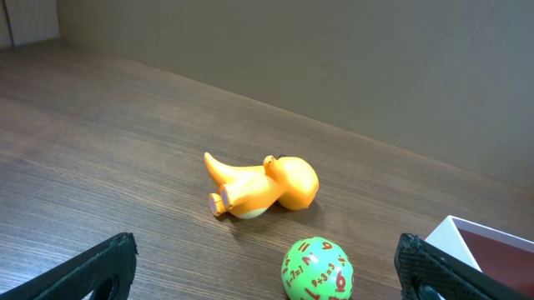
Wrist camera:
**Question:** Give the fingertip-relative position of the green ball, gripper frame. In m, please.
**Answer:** right by 0.042m, down by 0.119m and forward by 0.085m

